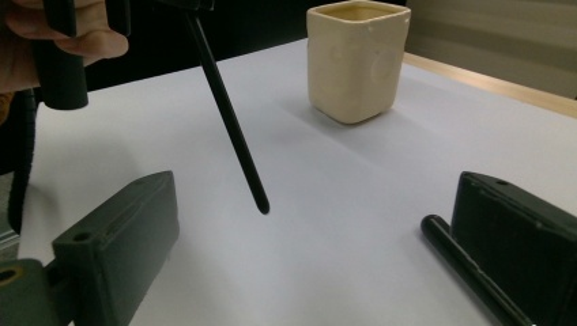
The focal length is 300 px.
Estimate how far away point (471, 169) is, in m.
0.257
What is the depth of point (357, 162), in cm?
27.5
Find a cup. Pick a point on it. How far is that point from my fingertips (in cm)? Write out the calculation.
Where the fingertips would meet: at (311, 179), depth ~ 11.2 cm
Cup: at (357, 29), depth ~ 25.8 cm
Ahead = object depth - fingertip depth = 25.8 - 11.2 = 14.6 cm
Right of the fingertips ~ 5.2 cm
Down from the fingertips ~ -12.4 cm
Distance = sqrt(ahead**2 + right**2 + down**2) = sqrt(14.6**2 + 5.2**2 + (-12.4)**2) = 19.8 cm
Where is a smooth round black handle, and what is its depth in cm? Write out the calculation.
Position in the image: (59, 64)
Edge pixels: (55, 45), (68, 109)
Size in the image = sqrt((68 - 55)**2 + (109 - 45)**2) = 65 px
Real size ~ 3.8 cm
Depth = focal length * real size / size in the image = 300 * 3.8 / 65 = 17.5 cm
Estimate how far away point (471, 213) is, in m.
0.084
